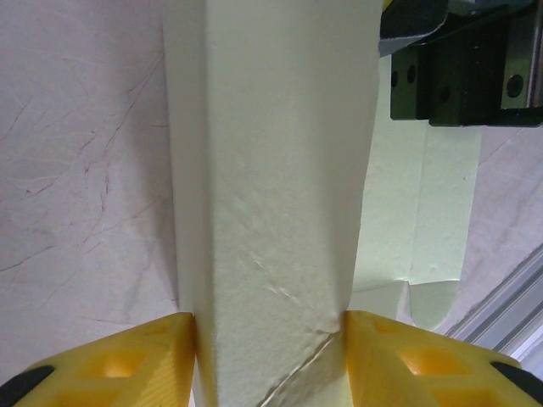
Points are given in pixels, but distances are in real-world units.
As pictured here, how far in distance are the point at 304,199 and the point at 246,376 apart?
4.4 centimetres

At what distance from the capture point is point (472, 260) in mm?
227

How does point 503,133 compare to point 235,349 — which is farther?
point 503,133

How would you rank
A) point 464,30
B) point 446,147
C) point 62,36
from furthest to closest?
point 446,147 > point 62,36 > point 464,30

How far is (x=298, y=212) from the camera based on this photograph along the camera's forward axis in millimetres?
75

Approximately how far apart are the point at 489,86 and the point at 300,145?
0.068 metres

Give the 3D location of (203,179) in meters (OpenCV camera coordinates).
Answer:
(-0.013, -0.005, 0.069)

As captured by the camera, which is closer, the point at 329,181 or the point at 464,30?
the point at 329,181

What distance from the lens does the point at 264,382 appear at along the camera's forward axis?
80mm

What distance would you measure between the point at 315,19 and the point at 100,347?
8.2 cm

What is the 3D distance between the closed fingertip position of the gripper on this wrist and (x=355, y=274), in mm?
116

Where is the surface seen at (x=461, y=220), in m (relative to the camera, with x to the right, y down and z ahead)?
(0.127, 0.011, 0.215)

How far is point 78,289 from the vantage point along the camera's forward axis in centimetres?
15.5

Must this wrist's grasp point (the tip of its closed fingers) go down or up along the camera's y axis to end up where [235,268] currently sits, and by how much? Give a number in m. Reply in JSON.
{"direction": "up", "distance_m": 0.021}

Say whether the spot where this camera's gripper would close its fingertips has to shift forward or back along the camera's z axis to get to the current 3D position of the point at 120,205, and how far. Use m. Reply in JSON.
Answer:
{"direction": "forward", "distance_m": 0.060}

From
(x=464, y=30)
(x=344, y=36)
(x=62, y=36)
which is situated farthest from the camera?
(x=62, y=36)

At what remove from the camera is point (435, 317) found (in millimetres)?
229

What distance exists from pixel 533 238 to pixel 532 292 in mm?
47

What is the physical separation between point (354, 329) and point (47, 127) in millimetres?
140

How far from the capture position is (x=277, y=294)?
3.04 inches

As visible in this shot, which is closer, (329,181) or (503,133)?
(329,181)

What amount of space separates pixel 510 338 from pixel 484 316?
0.133 ft

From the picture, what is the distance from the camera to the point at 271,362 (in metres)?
0.080

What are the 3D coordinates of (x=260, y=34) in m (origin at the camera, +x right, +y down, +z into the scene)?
(-0.001, -0.033, 0.065)

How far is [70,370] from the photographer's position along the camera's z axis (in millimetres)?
63

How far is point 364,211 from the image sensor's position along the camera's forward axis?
188 mm

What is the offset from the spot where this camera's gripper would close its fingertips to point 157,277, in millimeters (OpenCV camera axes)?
(-55, 1, 72)
